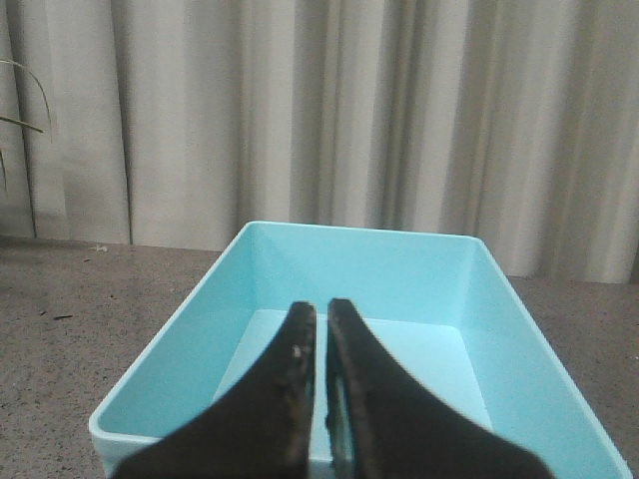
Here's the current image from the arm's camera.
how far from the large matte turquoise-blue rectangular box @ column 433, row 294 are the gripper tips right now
0.423 metres
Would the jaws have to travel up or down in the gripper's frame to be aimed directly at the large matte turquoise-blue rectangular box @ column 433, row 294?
down
